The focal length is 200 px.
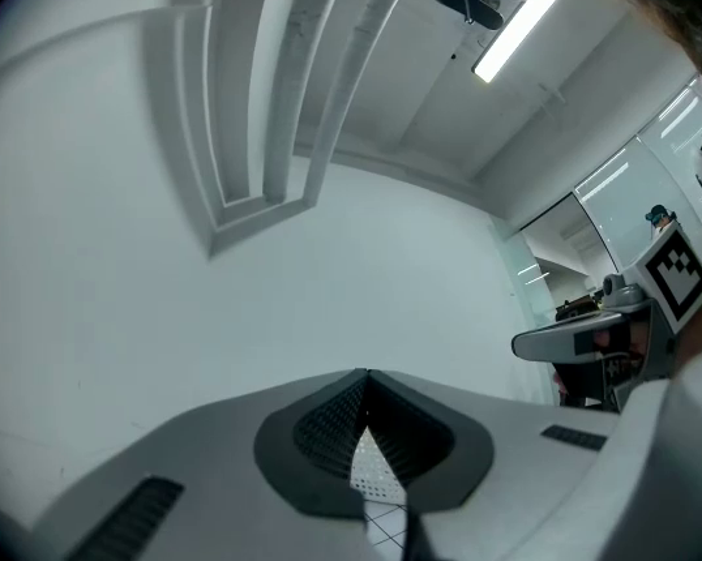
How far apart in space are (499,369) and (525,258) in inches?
58.53

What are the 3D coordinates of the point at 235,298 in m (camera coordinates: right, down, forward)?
(-0.512, 0.078, 0.813)

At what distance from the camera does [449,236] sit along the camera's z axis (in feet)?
4.857

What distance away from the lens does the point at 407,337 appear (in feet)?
3.257

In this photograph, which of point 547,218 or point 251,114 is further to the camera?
point 547,218

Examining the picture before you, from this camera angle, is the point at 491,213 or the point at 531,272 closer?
the point at 531,272

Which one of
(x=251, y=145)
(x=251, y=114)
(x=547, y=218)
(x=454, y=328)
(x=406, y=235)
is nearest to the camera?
(x=251, y=114)

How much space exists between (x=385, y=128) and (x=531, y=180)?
6.256 ft

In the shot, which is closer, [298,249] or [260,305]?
[260,305]

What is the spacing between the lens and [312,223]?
1.104 m

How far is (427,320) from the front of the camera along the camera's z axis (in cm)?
107.7

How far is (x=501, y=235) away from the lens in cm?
184.4

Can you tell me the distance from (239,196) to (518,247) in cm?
274.3

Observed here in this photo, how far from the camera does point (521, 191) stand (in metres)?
1.856

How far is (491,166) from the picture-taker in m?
2.256

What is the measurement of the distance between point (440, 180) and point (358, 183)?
1376mm

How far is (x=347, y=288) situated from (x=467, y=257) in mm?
1100

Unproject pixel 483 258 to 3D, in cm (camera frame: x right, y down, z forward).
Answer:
(118.0, -19.3, 153.3)

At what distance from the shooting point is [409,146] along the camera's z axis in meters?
2.154

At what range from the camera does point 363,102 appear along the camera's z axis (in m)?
1.635

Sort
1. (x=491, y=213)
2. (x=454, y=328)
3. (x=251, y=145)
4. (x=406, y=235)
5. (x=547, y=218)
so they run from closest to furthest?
(x=251, y=145) < (x=454, y=328) < (x=406, y=235) < (x=491, y=213) < (x=547, y=218)

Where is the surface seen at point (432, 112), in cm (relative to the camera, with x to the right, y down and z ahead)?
(91.0, -195.6, 174.8)

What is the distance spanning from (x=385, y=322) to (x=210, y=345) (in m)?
0.807
